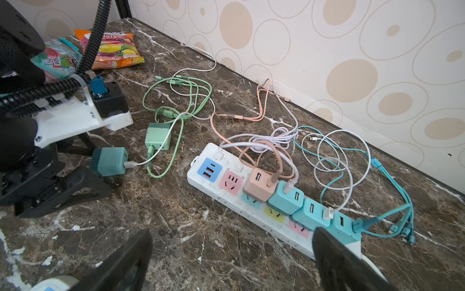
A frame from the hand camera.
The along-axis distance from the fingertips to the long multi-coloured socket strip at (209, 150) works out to 20.5 centimetres.
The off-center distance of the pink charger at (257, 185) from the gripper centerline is 3.8 centimetres right.
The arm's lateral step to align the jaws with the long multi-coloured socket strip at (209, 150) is 3.9 centimetres left.
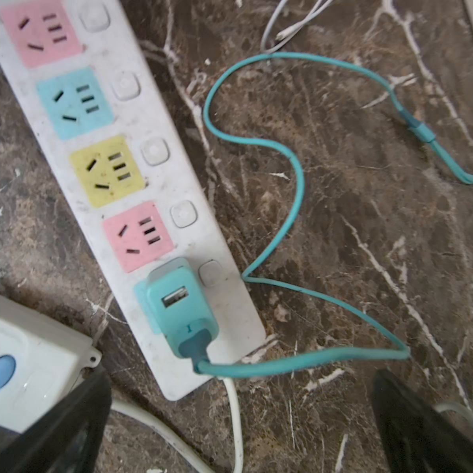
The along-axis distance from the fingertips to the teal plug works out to 3.9 centimetres.
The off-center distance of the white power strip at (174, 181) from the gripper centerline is 4.2 centimetres left.
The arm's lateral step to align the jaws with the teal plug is 2.8 centimetres left.
